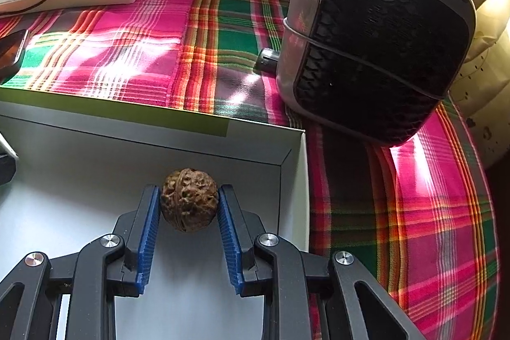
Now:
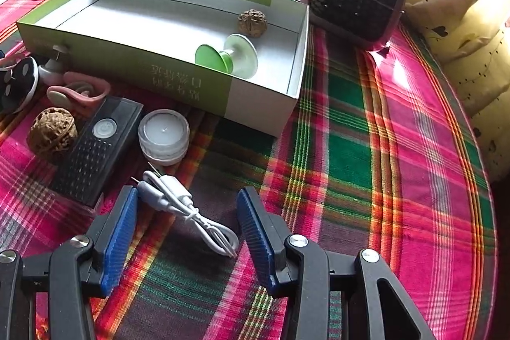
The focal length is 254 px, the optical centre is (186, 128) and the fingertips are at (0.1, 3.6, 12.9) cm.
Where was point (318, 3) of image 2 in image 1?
[313, 92]
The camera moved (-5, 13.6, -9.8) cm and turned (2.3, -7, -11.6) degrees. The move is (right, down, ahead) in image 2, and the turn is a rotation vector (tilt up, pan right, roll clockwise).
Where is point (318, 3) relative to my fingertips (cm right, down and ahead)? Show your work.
In image 1: (313, 92)
Lens distortion: too large to triangulate
Depth: about 22.6 cm
Right of the camera: about 14.4 cm
Down from the camera: about -13.6 cm
Offset = (right, down, depth) - fingertips = (14.4, -13.6, 22.6) - (0.1, 3.6, 12.9) = (14.3, -17.2, 9.7) cm
Between the fingers? no
